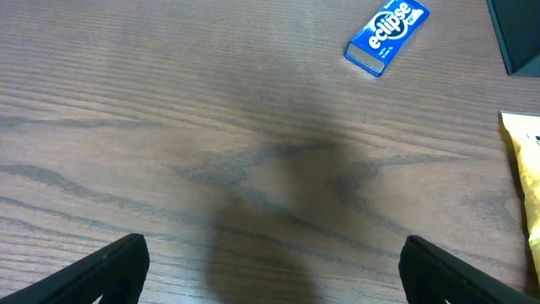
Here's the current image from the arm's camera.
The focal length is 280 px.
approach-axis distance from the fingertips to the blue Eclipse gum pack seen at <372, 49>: 170 mm
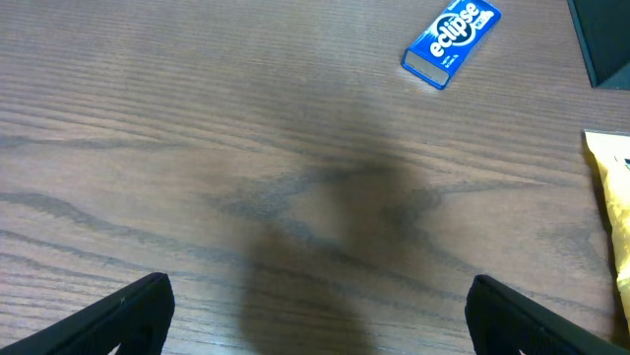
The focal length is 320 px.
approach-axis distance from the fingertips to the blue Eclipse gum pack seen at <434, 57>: 170 mm
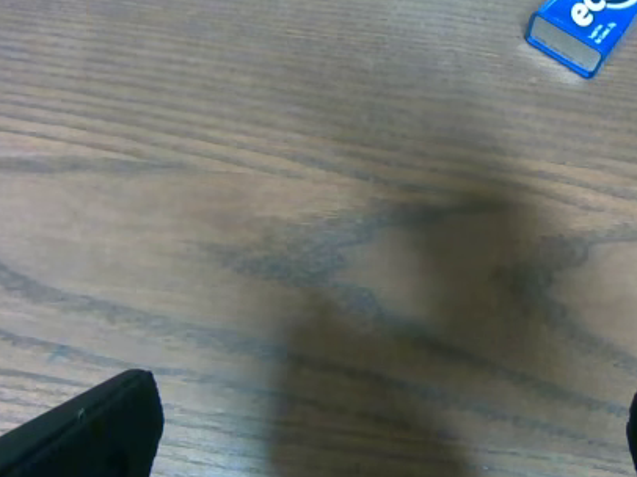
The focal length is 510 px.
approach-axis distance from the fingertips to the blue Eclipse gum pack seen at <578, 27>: 171 mm
